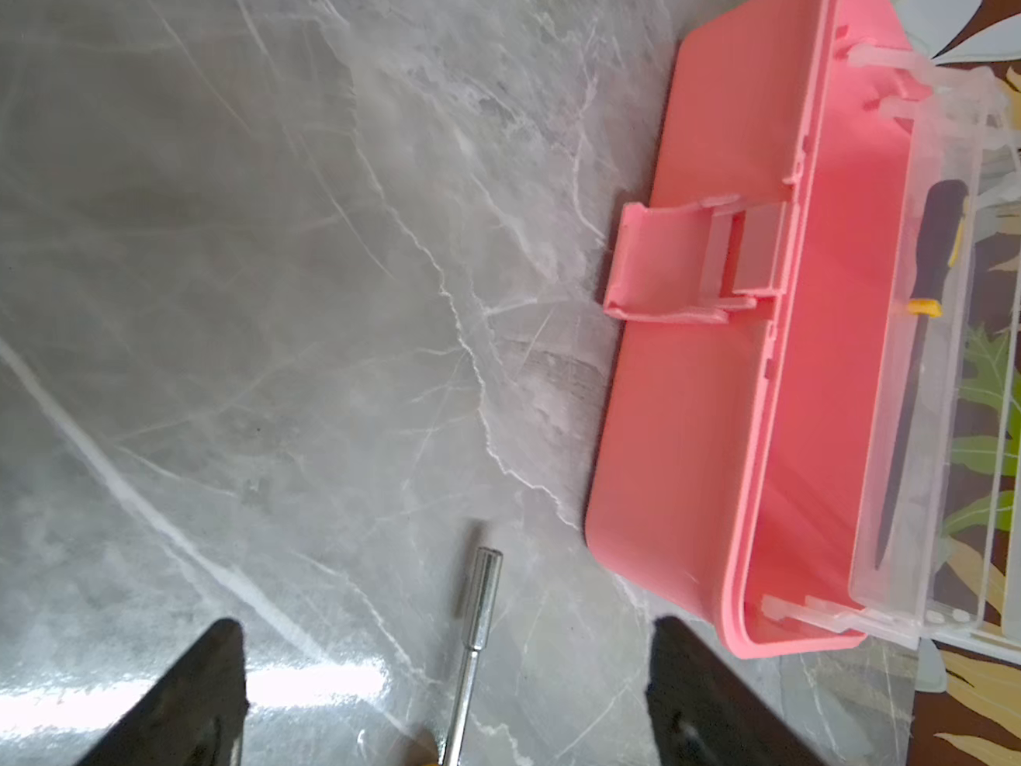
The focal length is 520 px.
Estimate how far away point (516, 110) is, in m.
0.206
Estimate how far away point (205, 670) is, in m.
0.079
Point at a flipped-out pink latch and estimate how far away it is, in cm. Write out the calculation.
Position in the image: (694, 268)
Endpoints: (613, 256), (781, 261)
Size in the image = sqrt((781 - 613)**2 + (261 - 256)**2) = 168 px
Real size ~ 6.4 cm
Depth = focal length * real size / size in the image = 520 * 6.4 / 168 = 19.8 cm
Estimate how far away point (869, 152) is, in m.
0.291
